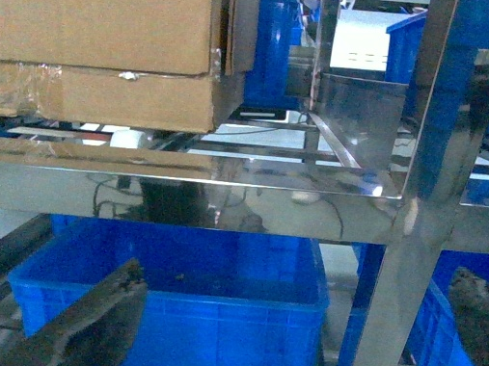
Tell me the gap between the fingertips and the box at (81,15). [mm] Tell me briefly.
278 millimeters away.
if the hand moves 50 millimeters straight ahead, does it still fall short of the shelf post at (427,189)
yep
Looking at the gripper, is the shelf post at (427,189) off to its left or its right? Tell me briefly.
Easy: right.
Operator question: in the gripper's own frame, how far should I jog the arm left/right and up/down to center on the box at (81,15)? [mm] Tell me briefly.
Shift 146 millimeters left and 35 millimeters up.
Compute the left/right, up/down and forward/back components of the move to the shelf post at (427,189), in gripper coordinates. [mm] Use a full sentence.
It's 92 millimeters right, 51 millimeters down and 130 millimeters forward in the gripper's frame.
